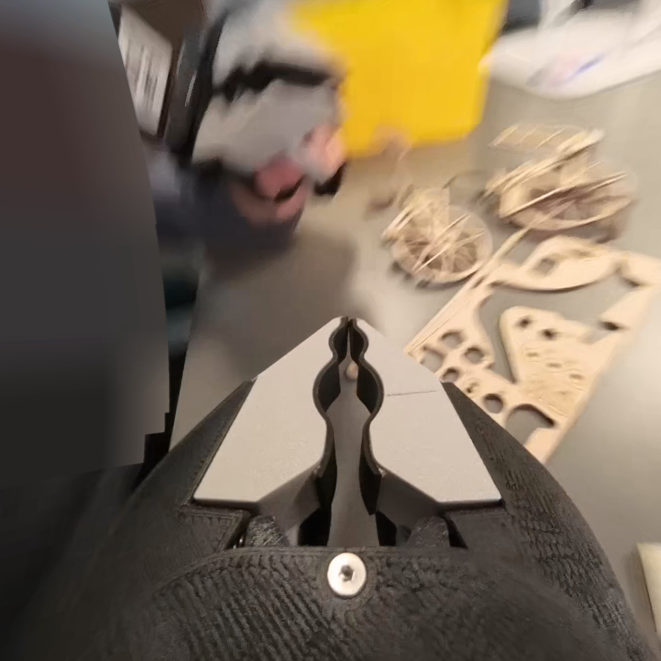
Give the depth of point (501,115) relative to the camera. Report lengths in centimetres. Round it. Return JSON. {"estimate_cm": 35}
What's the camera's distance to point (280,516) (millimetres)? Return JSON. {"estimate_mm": 66}
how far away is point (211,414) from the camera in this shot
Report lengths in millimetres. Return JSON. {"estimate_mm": 86}
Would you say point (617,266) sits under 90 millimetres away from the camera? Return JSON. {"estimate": false}
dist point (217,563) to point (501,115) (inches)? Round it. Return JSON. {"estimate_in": 18}
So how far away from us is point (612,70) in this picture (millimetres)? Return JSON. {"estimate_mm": 356}
